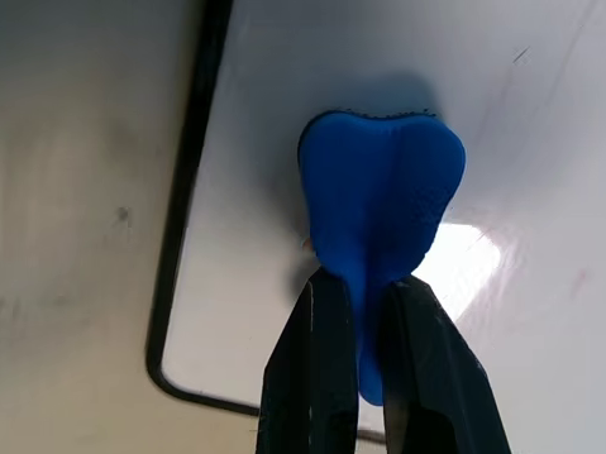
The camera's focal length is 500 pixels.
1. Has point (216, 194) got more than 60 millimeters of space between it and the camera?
Yes.
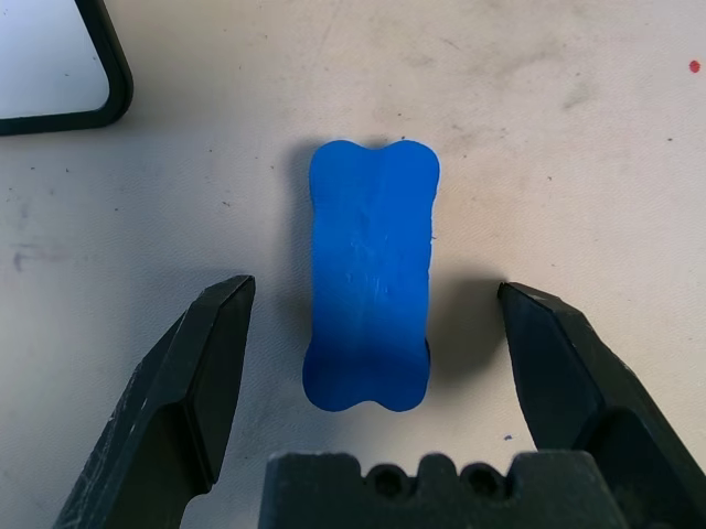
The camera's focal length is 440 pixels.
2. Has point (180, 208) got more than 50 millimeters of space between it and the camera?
Yes.
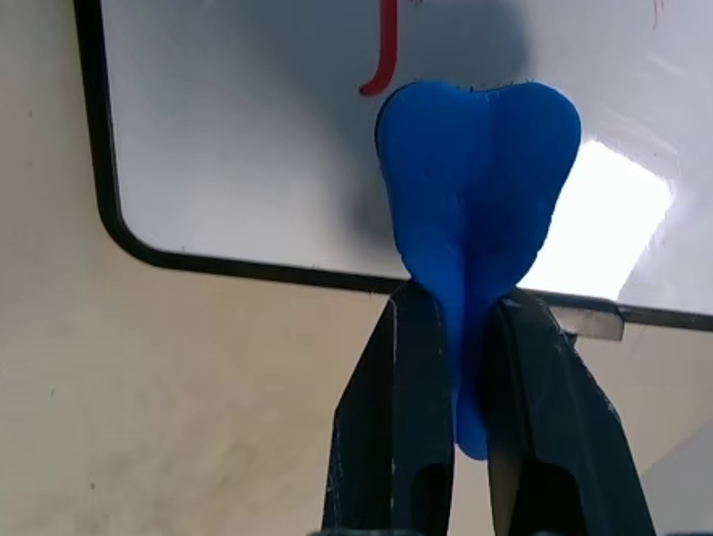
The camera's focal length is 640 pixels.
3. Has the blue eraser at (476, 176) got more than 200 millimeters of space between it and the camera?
No.
